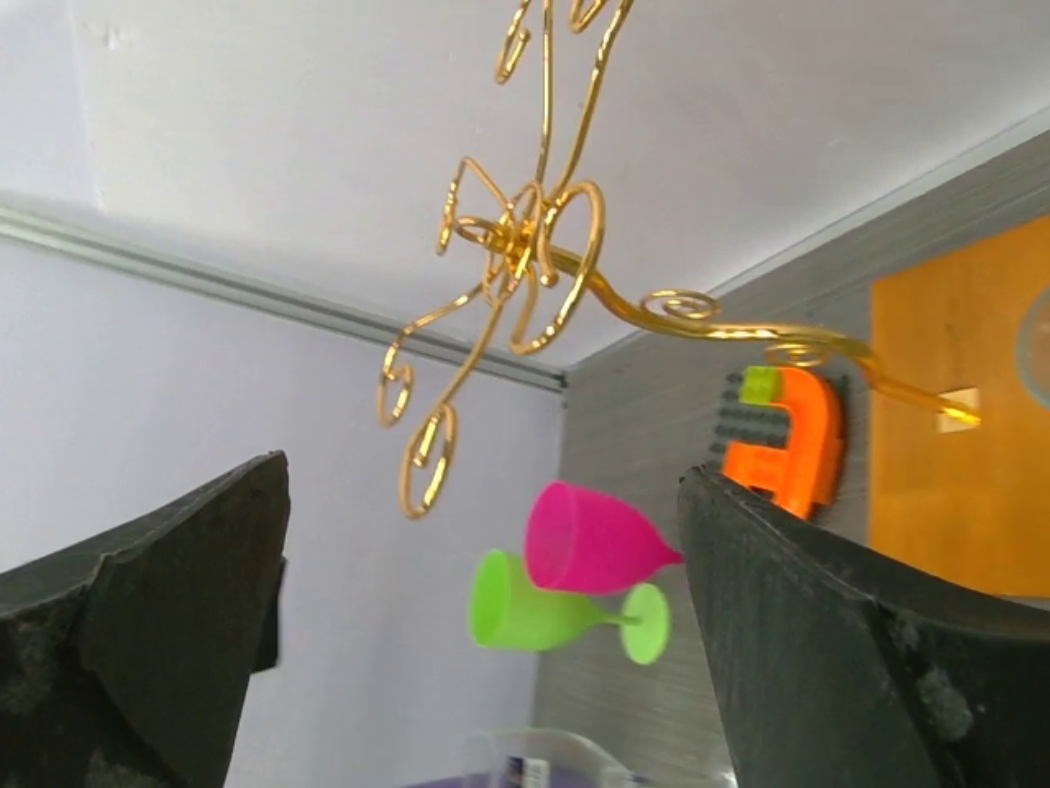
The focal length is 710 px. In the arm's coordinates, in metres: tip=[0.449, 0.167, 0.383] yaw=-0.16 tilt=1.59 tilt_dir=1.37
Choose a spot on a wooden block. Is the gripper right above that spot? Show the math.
Wooden block: pixel (983, 504)
Going straight down, the gripper lands: right of the picture
Offset right in the picture ≈ -0.073 m
Offset up in the picture ≈ 0.130 m
Picture right, in the arm's axes = (cos(yaw), sin(yaw)) = (cos(-0.16), sin(-0.16)) = (0.987, -0.159)
Picture up, in the arm's axes = (-sin(yaw), cos(yaw)) = (0.159, 0.987)
Move = offset right × picture right + offset up × picture up = -0.073 × (0.987, -0.159) + 0.130 × (0.159, 0.987) = (-0.051, 0.140) m
Target = tip + move = (0.449, 0.167) + (-0.051, 0.140) = (0.398, 0.307) m
Distance to move = √((-0.051)² + 0.140²) = 0.149 m
Lined up (within 0.02 m)? 0.149 ≥ 0.02, so no
